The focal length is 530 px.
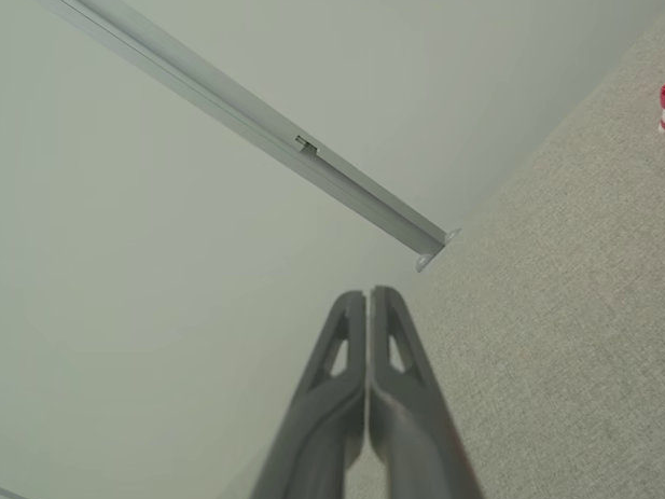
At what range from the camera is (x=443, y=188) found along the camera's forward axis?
761 millimetres

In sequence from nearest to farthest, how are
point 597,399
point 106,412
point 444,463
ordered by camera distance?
point 444,463 → point 597,399 → point 106,412

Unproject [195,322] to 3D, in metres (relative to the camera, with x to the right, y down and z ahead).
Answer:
(-0.232, 0.123, 0.906)

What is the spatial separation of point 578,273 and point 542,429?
9.1 centimetres

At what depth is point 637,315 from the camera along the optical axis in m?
0.24

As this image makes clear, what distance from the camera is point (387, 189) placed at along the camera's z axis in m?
0.77

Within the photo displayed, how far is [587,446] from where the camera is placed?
222 millimetres

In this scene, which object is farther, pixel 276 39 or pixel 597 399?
pixel 276 39

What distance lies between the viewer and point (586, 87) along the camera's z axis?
0.68 meters

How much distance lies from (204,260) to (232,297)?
0.261 feet

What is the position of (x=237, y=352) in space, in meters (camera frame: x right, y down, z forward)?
(-0.167, 0.180, 0.932)

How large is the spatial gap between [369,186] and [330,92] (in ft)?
0.47

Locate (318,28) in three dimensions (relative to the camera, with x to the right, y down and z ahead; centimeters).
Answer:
(-1.9, -27.6, 66.7)

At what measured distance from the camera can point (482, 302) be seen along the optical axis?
1.181ft

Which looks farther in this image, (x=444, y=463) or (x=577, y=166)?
(x=577, y=166)

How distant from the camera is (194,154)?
0.77 meters

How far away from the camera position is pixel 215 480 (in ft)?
3.58

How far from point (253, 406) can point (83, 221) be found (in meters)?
0.44

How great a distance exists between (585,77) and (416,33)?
0.746ft

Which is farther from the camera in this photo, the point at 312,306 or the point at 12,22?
the point at 312,306

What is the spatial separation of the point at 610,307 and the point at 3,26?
77.7cm

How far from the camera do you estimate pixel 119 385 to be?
97.8 centimetres

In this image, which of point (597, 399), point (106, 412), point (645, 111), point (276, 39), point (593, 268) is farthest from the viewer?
point (106, 412)
